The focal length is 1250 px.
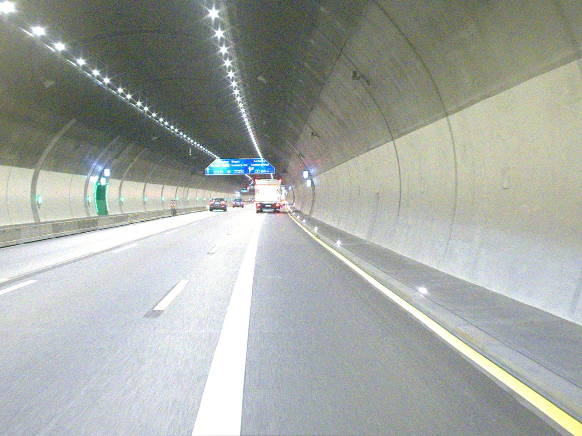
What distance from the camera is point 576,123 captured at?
1529 centimetres

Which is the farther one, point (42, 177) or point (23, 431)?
point (42, 177)

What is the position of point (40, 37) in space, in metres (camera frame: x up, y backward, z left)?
(6.46, -44.63, 9.02)

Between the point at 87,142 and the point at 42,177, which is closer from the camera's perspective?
the point at 42,177

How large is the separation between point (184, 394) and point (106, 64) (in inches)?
1957

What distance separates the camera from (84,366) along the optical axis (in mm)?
11222

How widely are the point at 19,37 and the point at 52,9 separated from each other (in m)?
2.50

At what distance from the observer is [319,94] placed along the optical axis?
1948 inches

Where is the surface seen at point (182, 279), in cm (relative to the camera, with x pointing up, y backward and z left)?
(-113, -2299, 201)

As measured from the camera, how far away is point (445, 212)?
26.7 meters

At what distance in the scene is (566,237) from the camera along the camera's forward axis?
15.8m

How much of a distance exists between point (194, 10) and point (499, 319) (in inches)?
1193

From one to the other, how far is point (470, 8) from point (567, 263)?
15.5 feet

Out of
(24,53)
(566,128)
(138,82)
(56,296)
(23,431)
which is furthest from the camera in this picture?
(138,82)

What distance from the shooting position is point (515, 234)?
18.8 metres

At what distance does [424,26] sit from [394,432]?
1515 centimetres

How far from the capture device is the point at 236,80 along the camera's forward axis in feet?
225

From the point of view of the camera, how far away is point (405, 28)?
24132mm

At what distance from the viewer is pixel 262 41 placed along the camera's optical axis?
45.4 m

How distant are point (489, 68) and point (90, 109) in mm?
51990

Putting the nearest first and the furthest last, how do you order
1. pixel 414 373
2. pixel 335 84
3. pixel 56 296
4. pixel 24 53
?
pixel 414 373, pixel 56 296, pixel 335 84, pixel 24 53

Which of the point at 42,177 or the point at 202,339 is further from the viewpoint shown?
the point at 42,177

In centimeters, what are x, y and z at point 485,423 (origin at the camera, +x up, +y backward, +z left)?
(-140, -856, -133)
